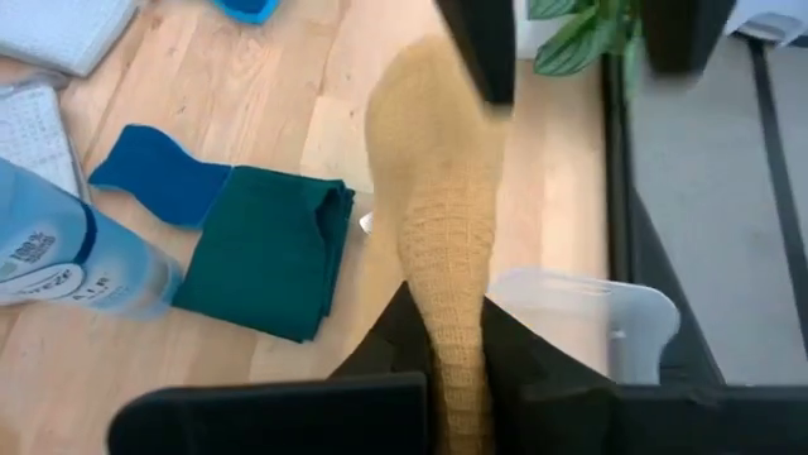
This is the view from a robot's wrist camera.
> will need to grip the teal cloth, how wide is it
Give it in metres. Tell me briefly.
My estimate is 0.119 m.
> How far from the plant at (604, 29) is the teal cloth at (259, 283) (metres)? Tell me briefly.
Around 0.367 m.
> Tell me the distance from the camera to the plant. Give it in metres. Tell me briefly.
Approximately 0.358 m.
